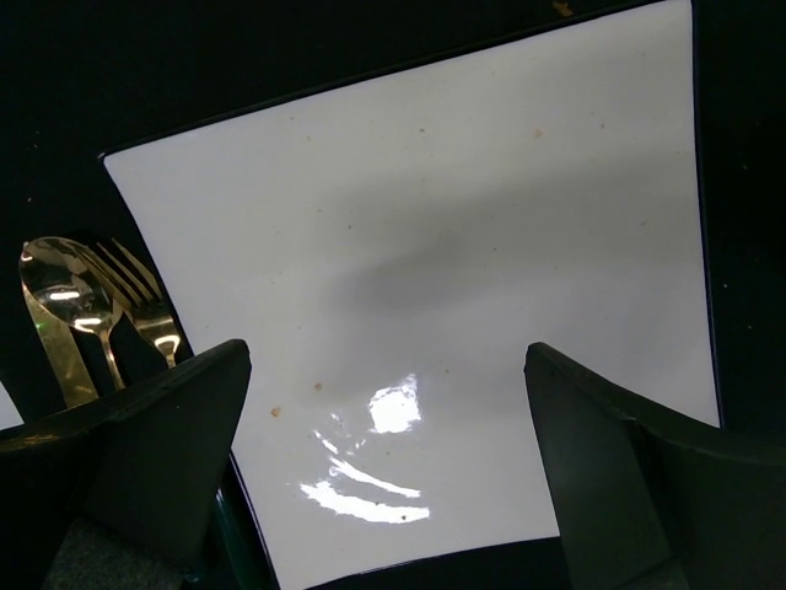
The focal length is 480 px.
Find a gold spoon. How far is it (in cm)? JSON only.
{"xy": [55, 275], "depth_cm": 19.4}
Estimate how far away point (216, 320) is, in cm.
20.2
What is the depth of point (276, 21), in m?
0.181
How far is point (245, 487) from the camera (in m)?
0.222
